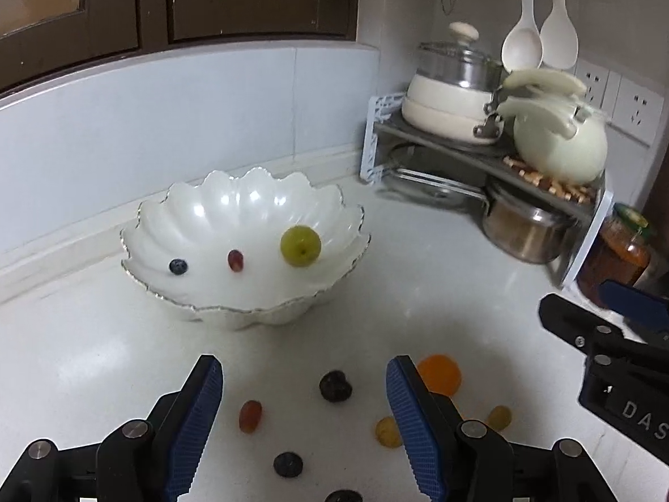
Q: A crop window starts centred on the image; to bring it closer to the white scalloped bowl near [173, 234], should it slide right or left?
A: Left.
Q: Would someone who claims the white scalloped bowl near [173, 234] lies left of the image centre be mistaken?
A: No.
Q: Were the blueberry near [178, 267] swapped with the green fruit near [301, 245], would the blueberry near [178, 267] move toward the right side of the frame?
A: Yes.
